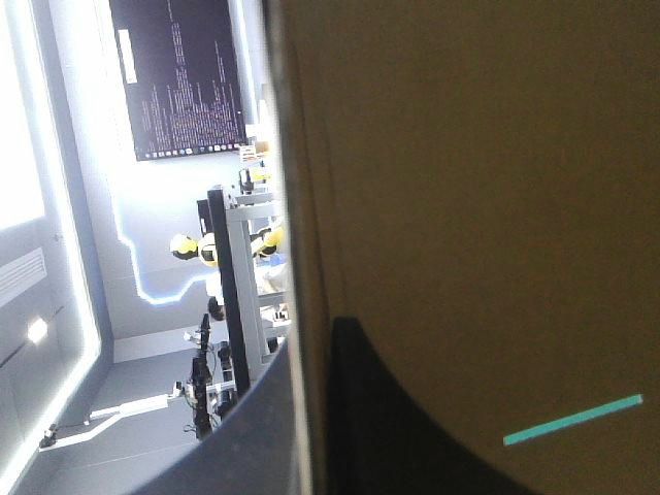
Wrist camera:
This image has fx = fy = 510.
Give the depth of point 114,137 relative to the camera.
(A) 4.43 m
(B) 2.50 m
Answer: A
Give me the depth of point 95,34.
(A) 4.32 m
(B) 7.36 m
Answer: A
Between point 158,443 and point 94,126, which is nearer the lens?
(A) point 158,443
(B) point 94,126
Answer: A
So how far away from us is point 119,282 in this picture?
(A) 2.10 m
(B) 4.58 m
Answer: B
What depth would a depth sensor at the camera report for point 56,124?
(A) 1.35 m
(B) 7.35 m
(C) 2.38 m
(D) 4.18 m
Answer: D
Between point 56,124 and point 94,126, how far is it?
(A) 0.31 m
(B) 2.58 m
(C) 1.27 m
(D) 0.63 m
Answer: A
